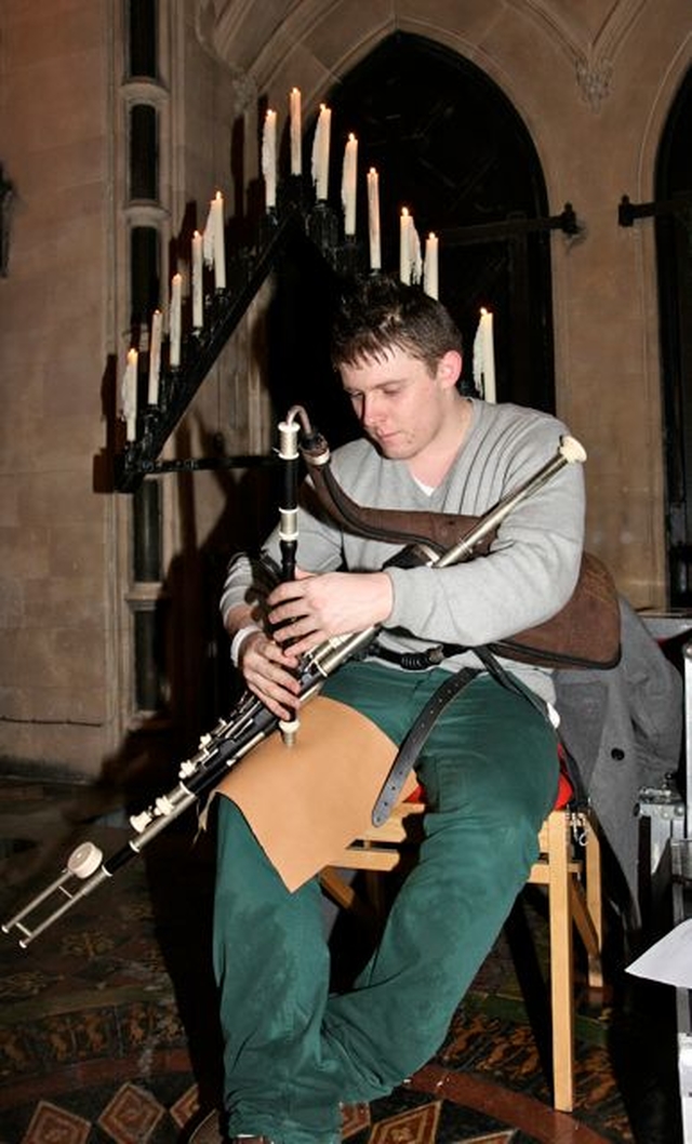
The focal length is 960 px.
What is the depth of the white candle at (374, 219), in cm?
304.3
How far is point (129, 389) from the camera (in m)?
3.37
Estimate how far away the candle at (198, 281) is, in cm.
331.8
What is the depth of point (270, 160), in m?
3.16
